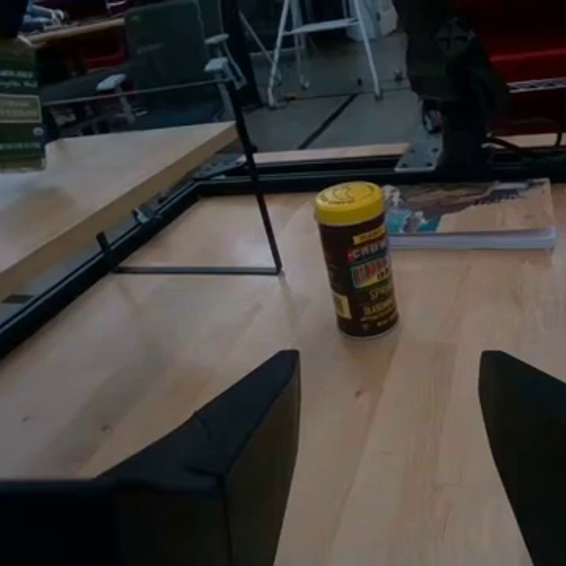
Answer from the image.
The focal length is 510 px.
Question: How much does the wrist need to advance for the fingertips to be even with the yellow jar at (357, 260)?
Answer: 24.5 cm

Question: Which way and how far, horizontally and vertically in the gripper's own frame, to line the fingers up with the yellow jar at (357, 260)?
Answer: left 0.2 cm, down 4.7 cm

